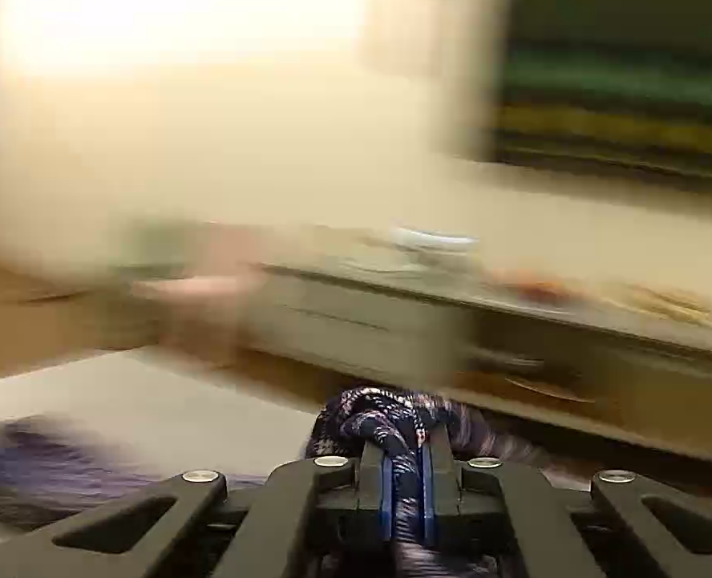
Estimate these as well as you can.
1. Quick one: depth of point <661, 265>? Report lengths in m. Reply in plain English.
Depth: 1.63 meters.
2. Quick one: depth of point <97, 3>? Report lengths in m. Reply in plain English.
Depth: 2.64 meters.
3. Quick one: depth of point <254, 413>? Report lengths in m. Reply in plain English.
Depth: 0.70 meters.
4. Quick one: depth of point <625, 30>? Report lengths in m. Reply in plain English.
Depth: 1.50 meters.
